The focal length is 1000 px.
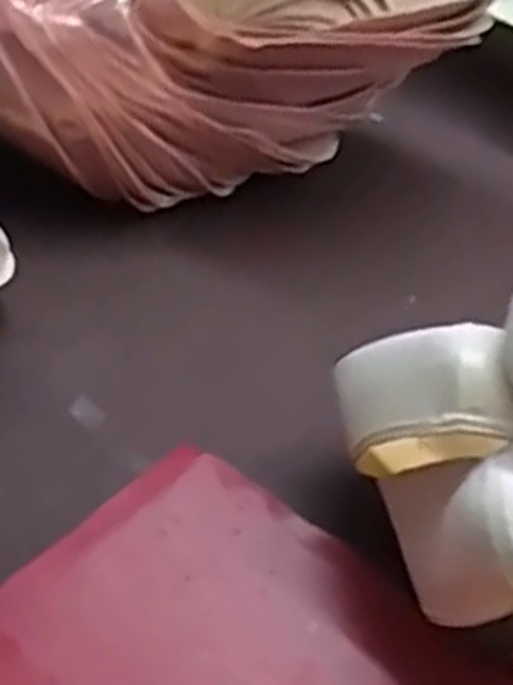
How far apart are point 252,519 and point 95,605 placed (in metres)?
0.080

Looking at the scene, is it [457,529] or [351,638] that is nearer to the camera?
[457,529]

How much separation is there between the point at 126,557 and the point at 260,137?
29.9 cm

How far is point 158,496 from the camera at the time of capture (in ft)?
1.438

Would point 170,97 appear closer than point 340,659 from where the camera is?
No

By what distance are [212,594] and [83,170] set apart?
30.1 centimetres

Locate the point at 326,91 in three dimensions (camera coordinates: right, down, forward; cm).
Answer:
(4.1, -14.7, 59.4)

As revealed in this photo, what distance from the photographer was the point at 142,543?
0.421 metres

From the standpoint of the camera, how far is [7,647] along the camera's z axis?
0.378m

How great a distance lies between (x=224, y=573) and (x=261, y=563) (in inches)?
0.66

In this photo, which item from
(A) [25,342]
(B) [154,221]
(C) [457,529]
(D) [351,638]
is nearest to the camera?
(C) [457,529]

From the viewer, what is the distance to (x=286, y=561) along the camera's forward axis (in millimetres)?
424

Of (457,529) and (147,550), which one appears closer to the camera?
(457,529)

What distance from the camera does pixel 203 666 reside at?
1.259 ft

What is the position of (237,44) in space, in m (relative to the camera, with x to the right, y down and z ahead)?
(-0.011, -0.168, 0.569)

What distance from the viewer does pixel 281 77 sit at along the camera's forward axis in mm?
564

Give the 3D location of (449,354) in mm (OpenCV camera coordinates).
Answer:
(73, 5, 386)

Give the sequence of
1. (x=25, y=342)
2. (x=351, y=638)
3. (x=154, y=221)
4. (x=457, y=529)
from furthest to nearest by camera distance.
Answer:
(x=154, y=221) → (x=25, y=342) → (x=351, y=638) → (x=457, y=529)

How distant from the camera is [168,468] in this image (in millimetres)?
458

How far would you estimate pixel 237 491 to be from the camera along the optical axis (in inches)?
17.51

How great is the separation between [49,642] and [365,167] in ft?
1.361

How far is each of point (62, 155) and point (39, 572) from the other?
10.99 inches

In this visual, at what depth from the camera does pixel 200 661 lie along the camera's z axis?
1.264 feet
